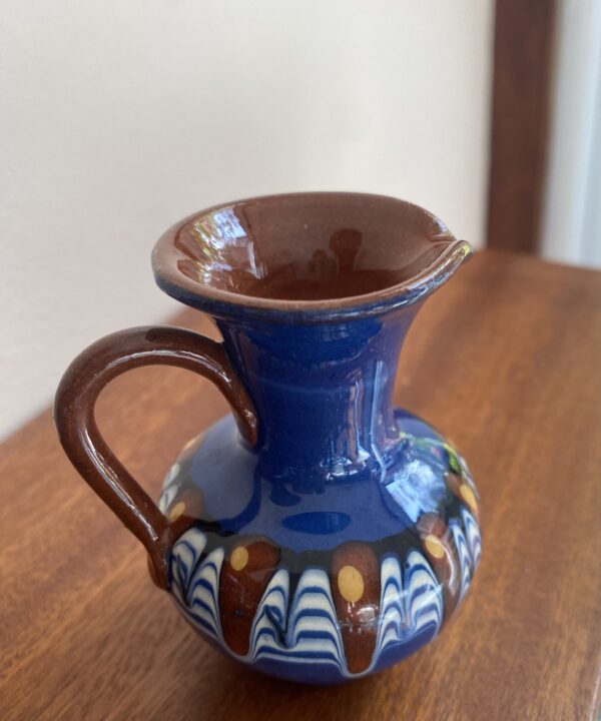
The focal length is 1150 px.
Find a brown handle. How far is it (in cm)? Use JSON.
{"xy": [94, 444], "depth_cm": 25.0}
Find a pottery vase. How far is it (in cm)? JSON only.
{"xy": [299, 438], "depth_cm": 25.3}
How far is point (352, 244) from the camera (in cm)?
27.0
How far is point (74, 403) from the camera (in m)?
0.243
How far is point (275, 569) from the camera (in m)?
0.245
